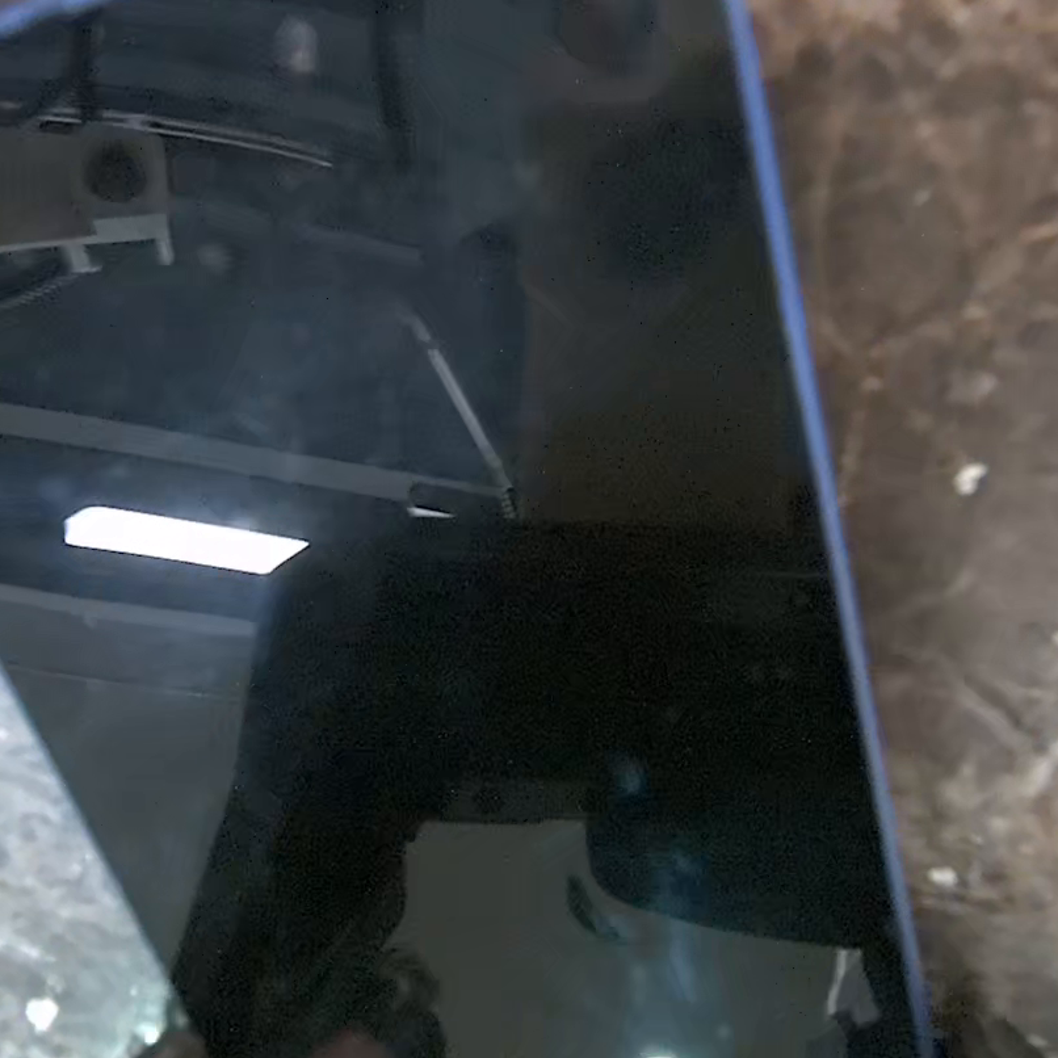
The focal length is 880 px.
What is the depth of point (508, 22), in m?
0.065
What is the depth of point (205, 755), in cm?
8.5
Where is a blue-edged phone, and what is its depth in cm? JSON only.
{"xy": [301, 271], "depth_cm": 7.1}
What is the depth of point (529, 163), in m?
0.067
